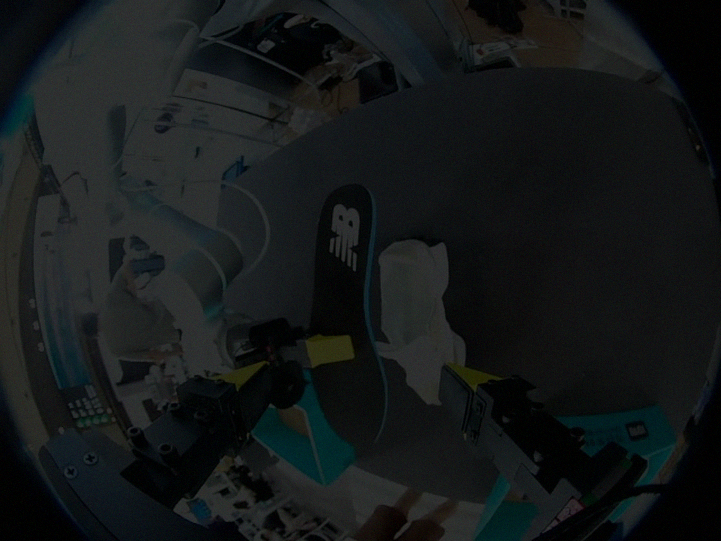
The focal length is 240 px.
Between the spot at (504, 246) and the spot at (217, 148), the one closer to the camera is the spot at (504, 246).
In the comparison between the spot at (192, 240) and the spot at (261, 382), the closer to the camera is the spot at (261, 382).
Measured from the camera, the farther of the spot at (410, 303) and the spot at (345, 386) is the spot at (410, 303).
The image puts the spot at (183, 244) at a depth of 321 mm.
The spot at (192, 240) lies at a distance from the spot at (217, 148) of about 3127 mm.
